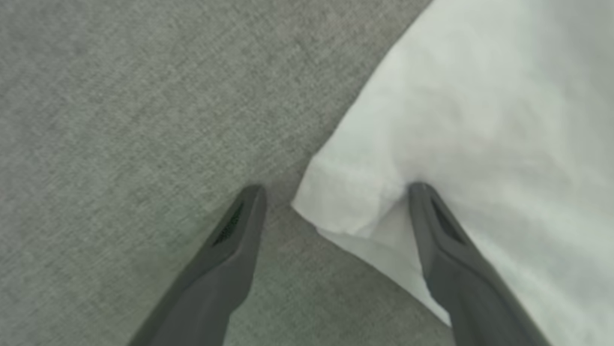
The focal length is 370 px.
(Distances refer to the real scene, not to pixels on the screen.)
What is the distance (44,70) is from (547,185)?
0.128 metres

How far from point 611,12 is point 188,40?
96 millimetres

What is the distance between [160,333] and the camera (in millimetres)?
64

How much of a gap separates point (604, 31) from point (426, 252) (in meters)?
0.063

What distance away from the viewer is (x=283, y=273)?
0.321 ft

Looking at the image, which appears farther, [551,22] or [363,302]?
[363,302]

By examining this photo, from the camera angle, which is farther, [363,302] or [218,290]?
[363,302]

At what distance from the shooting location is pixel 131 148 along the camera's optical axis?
95 millimetres

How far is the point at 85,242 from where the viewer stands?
103mm

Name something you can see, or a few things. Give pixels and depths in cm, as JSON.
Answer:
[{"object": "white sleeve", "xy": [557, 137], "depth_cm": 8.1}, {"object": "bare grey desk", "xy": [33, 100], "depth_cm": 9.6}]

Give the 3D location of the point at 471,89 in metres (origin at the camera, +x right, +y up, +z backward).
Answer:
(0.036, 0.019, -0.079)

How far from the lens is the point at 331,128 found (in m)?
0.087

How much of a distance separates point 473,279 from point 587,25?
0.200 ft

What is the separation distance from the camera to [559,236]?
0.087 m

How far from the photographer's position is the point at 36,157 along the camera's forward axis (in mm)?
99

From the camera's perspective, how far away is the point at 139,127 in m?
0.093

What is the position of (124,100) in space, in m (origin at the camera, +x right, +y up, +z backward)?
(-0.046, 0.018, -0.092)
